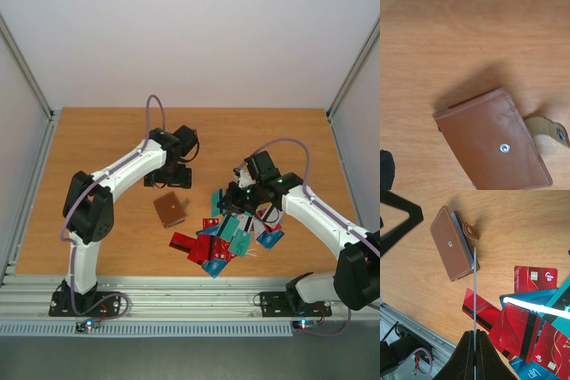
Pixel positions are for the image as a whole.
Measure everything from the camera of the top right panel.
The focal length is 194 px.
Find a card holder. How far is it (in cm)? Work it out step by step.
Location: (491, 142)
Edges: (458, 161), (560, 123)
Apparent span = √((560 − 458)² + (161 − 123)²) = 109 px
Actual span ≈ 10.3 cm
Distance from the camera = focal length × actual span ÷ apparent span = 194 × 10.3 ÷ 109 = 18.3 cm
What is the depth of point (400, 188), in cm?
22.7
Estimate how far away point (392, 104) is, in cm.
19.4
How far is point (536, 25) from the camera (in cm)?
16.2
